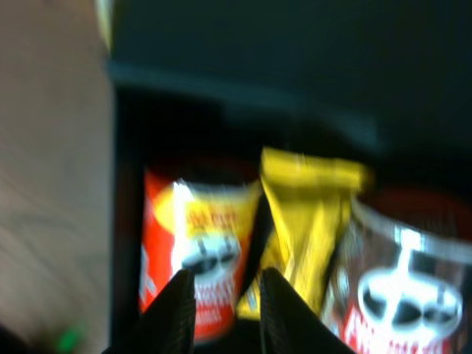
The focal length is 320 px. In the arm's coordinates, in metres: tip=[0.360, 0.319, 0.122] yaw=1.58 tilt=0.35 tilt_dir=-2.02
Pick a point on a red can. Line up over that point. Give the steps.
Red can: at (203, 192)
Spot straight below the gripper: (275, 195)
Error right in the picture ≈ -0.034 m
Error up in the picture ≈ 0.006 m
Picture right, in the arm's axes = (cos(yaw), sin(yaw)) = (cos(1.58), sin(1.58)) = (-0.009, 1.000)
Picture up, in the arm's axes = (-sin(yaw), cos(yaw)) = (-1.000, -0.009)
Move = error right * picture right + error up * picture up = -0.034 * (-0.009, 1.000) + 0.006 * (-1.000, -0.009) = (-0.006, -0.034) m
Target = tip + move = (0.360, 0.319) + (-0.006, -0.034) = (0.354, 0.285) m
Length of the move = sqrt((-0.006)^2 + (-0.034)^2) = 0.035 m
Lined up to begin with (within 0.02 m)? 0.035 >= 0.02, so no
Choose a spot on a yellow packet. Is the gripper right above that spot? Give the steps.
Yellow packet: at (312, 185)
Spot straight below the gripper: (275, 195)
Error right in the picture ≈ 0.018 m
Error up in the picture ≈ 0.005 m
Picture right, in the arm's axes = (cos(yaw), sin(yaw)) = (cos(1.58), sin(1.58)) = (-0.009, 1.000)
Picture up, in the arm's axes = (-sin(yaw), cos(yaw)) = (-1.000, -0.009)
Move = error right * picture right + error up * picture up = 0.018 * (-0.009, 1.000) + 0.005 * (-1.000, -0.009) = (-0.005, 0.018) m
Target = tip + move = (0.360, 0.319) + (-0.005, 0.018) = (0.355, 0.337) m
Length of the move = sqrt((-0.005)^2 + 0.018^2) = 0.019 m
Lined up (within 0.02 m)? 0.019 < 0.02, so yes
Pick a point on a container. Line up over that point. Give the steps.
Container: at (424, 251)
Spot straight below the gripper: (275, 195)
Error right in the picture ≈ 0.069 m
Error up in the picture ≈ -0.009 m
Picture right, in the arm's axes = (cos(yaw), sin(yaw)) = (cos(1.58), sin(1.58)) = (-0.009, 1.000)
Picture up, in the arm's axes = (-sin(yaw), cos(yaw)) = (-1.000, -0.009)
Move = error right * picture right + error up * picture up = 0.069 * (-0.009, 1.000) + (-0.009) * (-1.000, -0.009) = (0.008, 0.069) m
Target = tip + move = (0.360, 0.319) + (0.008, 0.069) = (0.368, 0.388) m
Length of the move = sqrt(0.008^2 + 0.069^2) = 0.069 m
Lined up to begin with (within 0.02 m)? 0.069 >= 0.02, so no
